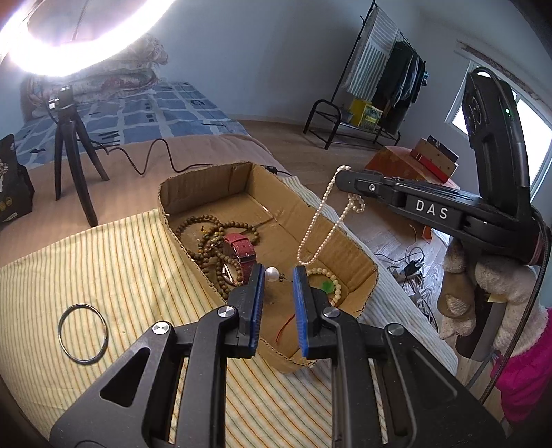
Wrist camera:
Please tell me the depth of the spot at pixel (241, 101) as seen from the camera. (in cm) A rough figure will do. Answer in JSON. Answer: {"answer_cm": 157}
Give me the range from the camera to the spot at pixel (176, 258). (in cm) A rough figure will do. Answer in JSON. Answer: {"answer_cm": 24}
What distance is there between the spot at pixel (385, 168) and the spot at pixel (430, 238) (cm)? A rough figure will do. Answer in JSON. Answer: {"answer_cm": 61}
